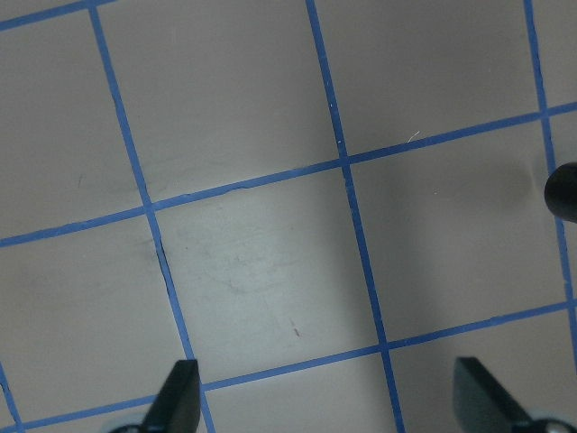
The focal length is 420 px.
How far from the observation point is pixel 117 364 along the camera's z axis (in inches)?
20.77

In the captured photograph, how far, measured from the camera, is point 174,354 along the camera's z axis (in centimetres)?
52.7

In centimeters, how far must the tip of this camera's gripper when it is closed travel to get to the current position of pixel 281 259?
35.2

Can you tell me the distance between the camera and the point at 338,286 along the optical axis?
517mm

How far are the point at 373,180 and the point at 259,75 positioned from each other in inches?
7.18

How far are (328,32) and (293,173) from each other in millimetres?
165

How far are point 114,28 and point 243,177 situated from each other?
22.3 cm

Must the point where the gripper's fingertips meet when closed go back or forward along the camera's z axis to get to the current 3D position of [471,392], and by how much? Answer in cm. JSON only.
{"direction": "back", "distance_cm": 3.0}

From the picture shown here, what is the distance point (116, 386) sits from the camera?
1.744ft

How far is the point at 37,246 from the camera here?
506 mm

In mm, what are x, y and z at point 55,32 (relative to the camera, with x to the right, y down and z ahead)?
(-270, -209, 473)

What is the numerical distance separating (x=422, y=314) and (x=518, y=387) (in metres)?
0.16

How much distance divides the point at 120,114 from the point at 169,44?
99 mm

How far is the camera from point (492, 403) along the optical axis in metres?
0.12

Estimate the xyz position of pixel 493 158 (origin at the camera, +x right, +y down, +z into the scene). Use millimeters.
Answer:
(240, -69, 497)

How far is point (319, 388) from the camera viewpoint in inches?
21.06

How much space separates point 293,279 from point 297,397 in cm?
15.7

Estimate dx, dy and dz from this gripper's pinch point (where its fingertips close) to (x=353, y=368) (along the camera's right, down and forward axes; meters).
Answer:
(0.067, 0.136, 0.371)

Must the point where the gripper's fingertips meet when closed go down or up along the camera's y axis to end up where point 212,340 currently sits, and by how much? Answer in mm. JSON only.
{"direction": "down", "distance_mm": 98}

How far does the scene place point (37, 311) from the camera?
517 millimetres

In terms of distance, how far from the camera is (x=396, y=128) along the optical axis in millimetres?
492

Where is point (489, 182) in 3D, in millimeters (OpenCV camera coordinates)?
(238, -40, 501)

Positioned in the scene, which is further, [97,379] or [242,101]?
[97,379]
